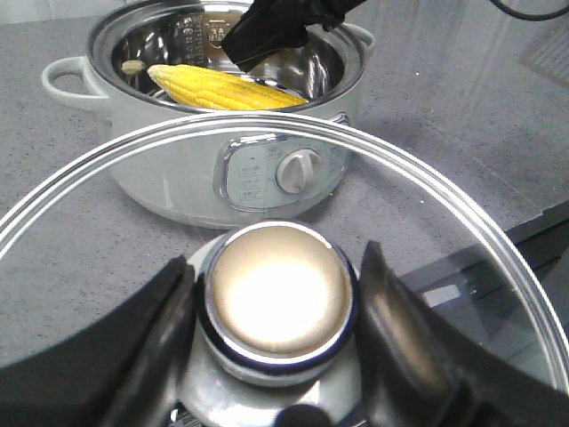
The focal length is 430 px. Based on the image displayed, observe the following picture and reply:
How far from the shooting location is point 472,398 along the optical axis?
0.217ft

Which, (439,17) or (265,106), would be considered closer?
(265,106)

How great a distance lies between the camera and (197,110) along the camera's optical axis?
0.300 metres

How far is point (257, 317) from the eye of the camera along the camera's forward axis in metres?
0.101

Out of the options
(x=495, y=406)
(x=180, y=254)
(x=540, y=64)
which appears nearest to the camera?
(x=495, y=406)

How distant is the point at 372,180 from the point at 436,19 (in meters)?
0.536

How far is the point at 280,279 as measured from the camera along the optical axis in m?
0.107

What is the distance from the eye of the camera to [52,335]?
0.313 m

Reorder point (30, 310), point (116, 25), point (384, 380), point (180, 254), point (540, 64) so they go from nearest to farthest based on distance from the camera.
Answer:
point (384, 380), point (30, 310), point (180, 254), point (116, 25), point (540, 64)

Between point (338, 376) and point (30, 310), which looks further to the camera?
point (30, 310)

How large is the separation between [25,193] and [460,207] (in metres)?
0.385

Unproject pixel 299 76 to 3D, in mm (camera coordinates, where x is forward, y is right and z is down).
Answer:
(482, 15, -129)

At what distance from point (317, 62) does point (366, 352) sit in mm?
389

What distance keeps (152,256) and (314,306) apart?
0.974 feet

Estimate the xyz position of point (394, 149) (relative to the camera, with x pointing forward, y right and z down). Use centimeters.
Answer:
(25.2, 6.3, -2.5)

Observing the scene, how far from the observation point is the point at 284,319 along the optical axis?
0.329ft

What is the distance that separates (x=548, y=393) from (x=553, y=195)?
48.4cm

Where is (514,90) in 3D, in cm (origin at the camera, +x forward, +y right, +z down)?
(65.5, 34.1, -15.4)

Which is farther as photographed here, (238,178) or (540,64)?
(540,64)

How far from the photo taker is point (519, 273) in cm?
20.8

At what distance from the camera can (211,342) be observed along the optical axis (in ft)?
0.331

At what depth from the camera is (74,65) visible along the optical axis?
0.363m
